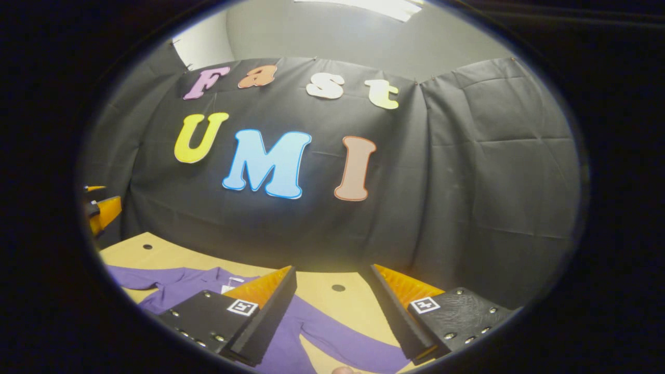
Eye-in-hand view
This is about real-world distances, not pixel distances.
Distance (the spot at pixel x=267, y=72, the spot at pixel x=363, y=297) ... 50.7in
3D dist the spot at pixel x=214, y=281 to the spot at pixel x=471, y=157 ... 43.7in
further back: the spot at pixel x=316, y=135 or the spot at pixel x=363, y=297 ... the spot at pixel x=316, y=135
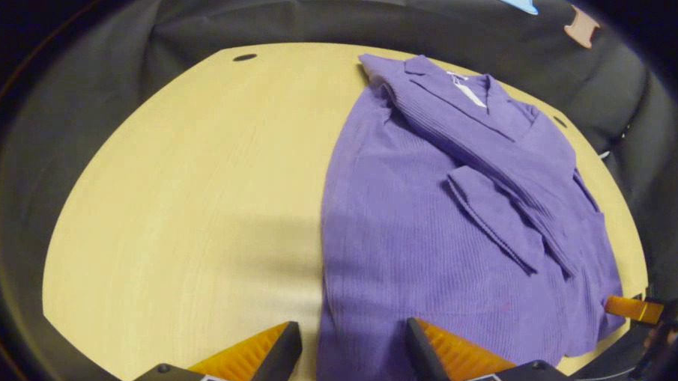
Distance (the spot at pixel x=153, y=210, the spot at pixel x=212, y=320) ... 5.7in
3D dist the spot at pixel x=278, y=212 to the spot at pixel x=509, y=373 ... 7.8in
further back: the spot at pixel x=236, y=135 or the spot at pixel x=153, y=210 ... the spot at pixel x=236, y=135
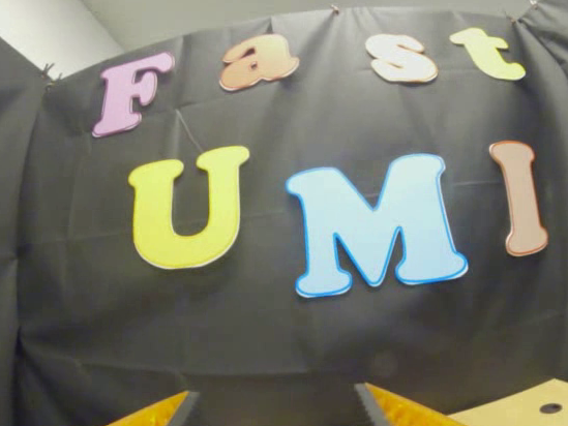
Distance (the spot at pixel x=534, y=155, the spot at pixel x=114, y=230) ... 50.5in
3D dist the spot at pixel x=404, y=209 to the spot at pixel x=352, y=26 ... 33.8in
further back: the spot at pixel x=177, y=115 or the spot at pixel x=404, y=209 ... the spot at pixel x=177, y=115
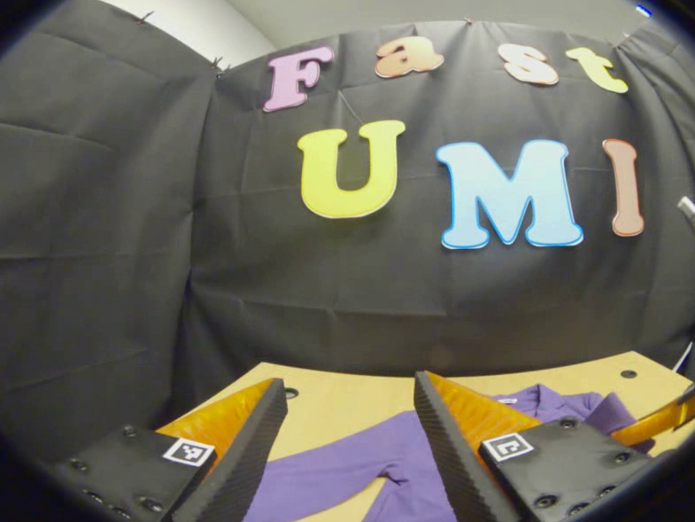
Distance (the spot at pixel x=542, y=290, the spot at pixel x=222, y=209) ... 45.6in
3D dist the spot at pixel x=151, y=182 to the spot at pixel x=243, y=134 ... 18.5in
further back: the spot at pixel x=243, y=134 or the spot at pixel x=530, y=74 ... the spot at pixel x=243, y=134
